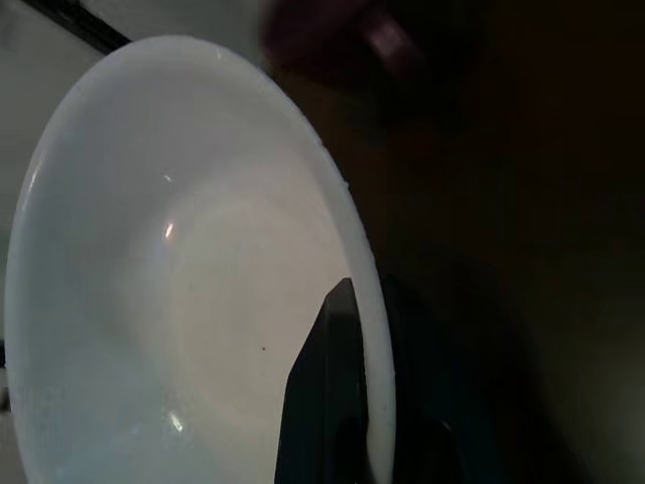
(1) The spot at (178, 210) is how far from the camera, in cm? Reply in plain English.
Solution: The z-distance from the camera to the spot at (178, 210) is 14.4 centimeters.
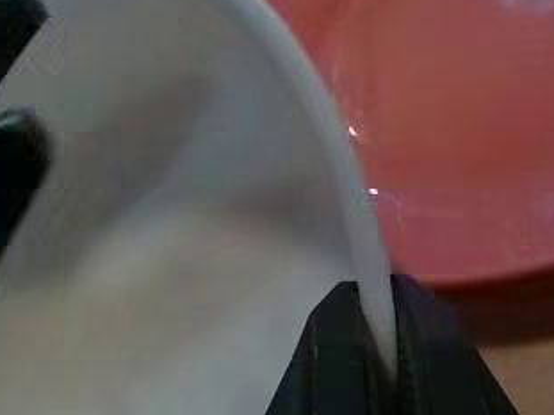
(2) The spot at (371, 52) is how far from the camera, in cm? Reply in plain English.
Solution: The z-distance from the camera to the spot at (371, 52) is 22.8 centimeters.
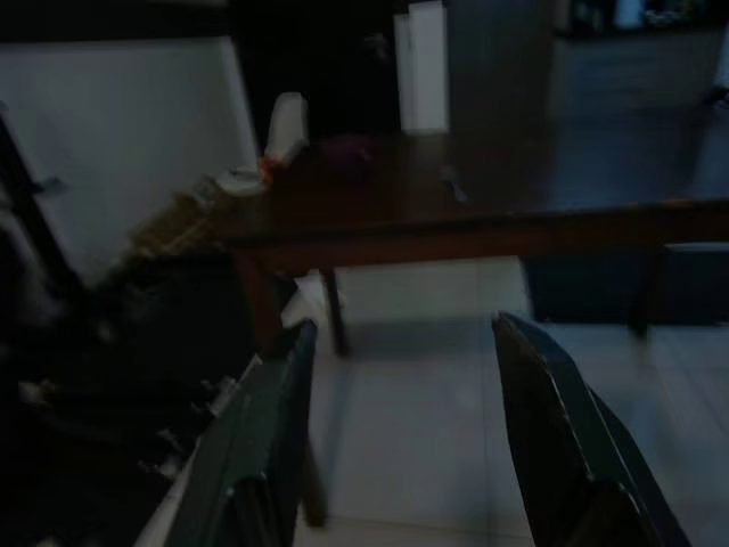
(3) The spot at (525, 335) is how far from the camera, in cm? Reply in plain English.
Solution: The z-distance from the camera to the spot at (525, 335) is 8.8 centimeters.
